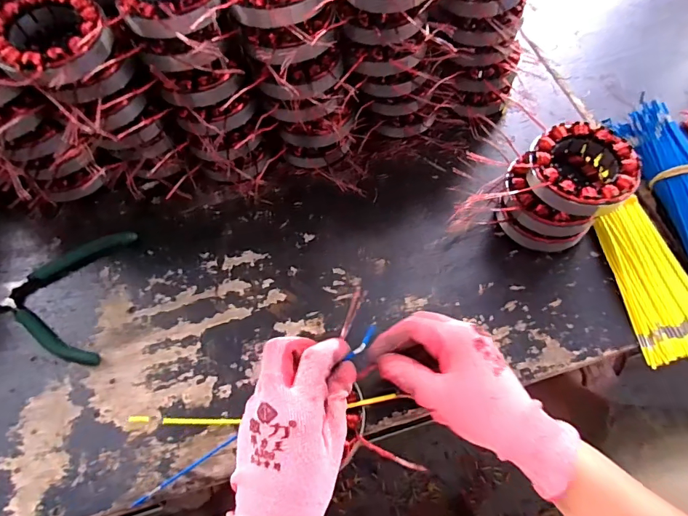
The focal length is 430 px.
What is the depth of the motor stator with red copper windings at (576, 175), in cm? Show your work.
Endpoints: (527, 169), (640, 169)
Physical span ≈ 10.0 cm
Apparent span = 640 − 527 = 113 px
Distance from the camera = focal length × physical span / apparent span = 430 × 10.0 / 113 = 38.1 cm
